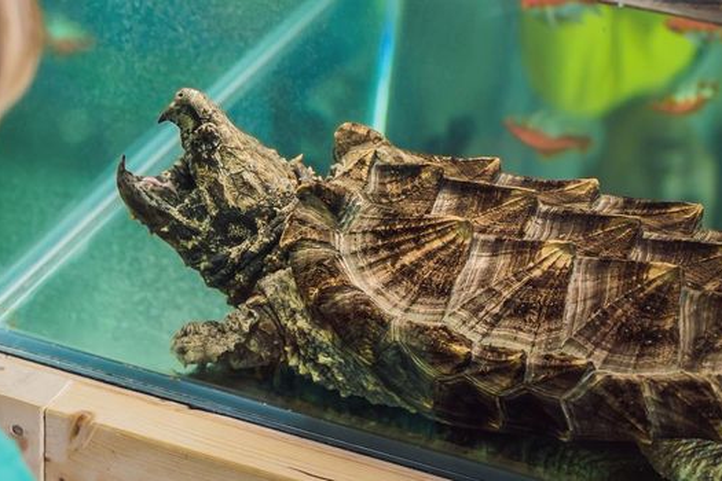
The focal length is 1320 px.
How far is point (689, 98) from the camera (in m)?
1.116
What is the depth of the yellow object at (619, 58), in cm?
113.9
